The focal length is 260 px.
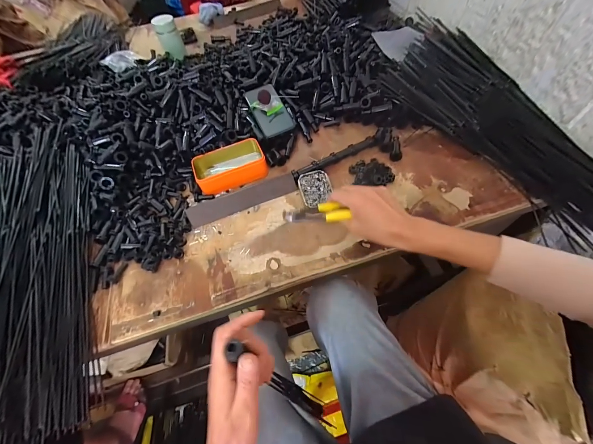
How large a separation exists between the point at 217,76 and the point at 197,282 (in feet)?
1.71

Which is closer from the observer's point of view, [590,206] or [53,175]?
[590,206]

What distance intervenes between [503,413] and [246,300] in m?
0.60

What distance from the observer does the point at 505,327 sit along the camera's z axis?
0.49 m

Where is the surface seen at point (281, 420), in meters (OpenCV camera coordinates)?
(-0.025, 0.319, 0.411)

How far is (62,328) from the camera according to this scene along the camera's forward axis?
15.44 inches

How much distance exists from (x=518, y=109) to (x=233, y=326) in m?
0.64

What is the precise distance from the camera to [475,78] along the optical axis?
54.6 centimetres

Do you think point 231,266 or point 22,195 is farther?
point 22,195

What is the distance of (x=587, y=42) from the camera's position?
43.0cm

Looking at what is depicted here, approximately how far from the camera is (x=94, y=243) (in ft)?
1.56

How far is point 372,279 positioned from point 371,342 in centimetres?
72.1

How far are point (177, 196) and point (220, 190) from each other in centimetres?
8.7

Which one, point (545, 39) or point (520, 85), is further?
point (520, 85)

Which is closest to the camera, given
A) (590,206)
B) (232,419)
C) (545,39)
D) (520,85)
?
(232,419)

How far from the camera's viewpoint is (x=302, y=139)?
58.9cm

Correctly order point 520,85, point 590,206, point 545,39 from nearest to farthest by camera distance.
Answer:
1. point 590,206
2. point 545,39
3. point 520,85

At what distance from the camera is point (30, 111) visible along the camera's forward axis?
632 mm

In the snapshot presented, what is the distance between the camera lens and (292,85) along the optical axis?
62.2cm

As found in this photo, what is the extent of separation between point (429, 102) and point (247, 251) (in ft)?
1.62

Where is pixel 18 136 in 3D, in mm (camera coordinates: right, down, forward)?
(-647, -198, 595)

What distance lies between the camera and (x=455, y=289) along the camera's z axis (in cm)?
61.7

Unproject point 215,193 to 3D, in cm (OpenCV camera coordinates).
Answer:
(-16.8, -6.0, 53.1)
